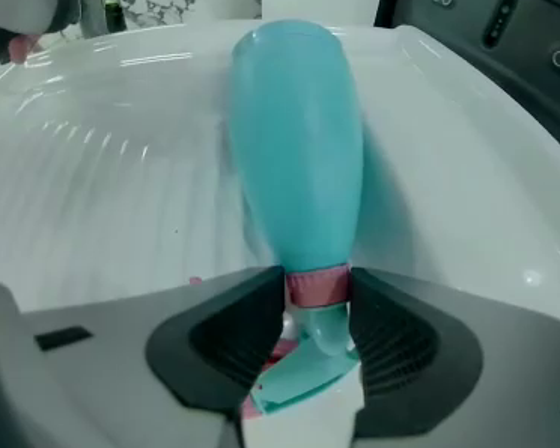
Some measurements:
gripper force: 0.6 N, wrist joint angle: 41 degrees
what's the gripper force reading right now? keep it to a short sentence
the gripper force is 0.6 N.
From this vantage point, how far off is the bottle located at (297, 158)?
Approx. 11.0cm
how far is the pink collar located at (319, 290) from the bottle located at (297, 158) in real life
Approx. 6.9cm
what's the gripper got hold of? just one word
bottle
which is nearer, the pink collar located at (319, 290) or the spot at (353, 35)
The pink collar located at (319, 290)
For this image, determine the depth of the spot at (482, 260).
Approx. 8.5cm
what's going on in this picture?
a gripper with dark fingertips is closed around the pink collar of a teal bottle, which is lying on a glossy white ribbed surface.
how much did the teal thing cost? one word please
unknown
